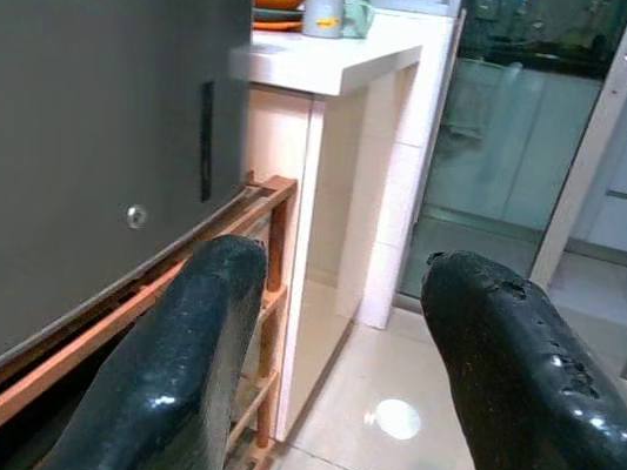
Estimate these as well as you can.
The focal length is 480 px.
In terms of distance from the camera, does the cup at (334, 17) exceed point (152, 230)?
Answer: yes
